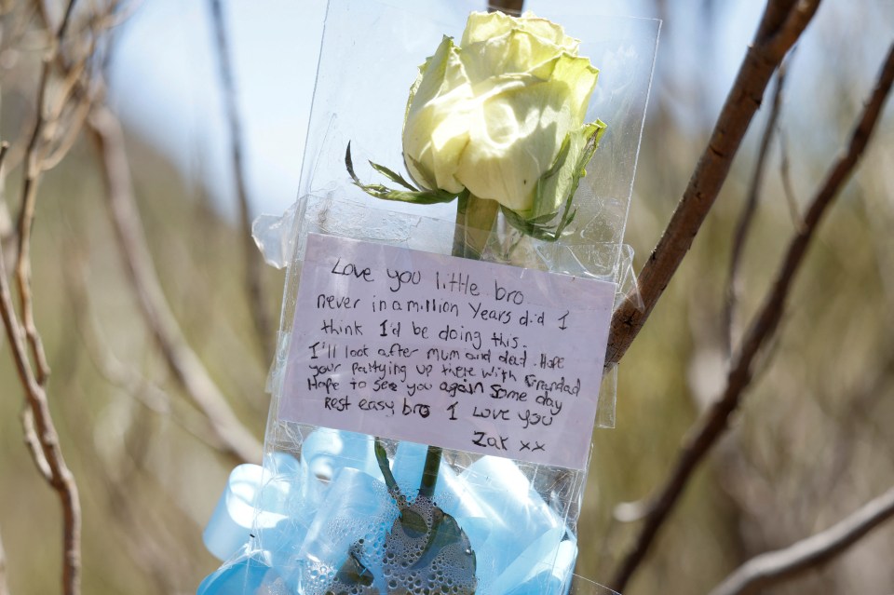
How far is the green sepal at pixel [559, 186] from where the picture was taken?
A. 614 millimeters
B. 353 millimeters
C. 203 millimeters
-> B
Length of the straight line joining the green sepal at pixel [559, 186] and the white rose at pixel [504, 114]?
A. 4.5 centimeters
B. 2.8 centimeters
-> B
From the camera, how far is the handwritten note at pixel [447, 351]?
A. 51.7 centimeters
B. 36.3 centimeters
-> B
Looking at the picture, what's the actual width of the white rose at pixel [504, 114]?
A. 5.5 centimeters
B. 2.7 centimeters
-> A
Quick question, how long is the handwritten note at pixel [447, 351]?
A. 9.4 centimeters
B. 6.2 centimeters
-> A
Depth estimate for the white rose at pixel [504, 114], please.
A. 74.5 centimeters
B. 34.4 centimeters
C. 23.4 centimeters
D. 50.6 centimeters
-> B
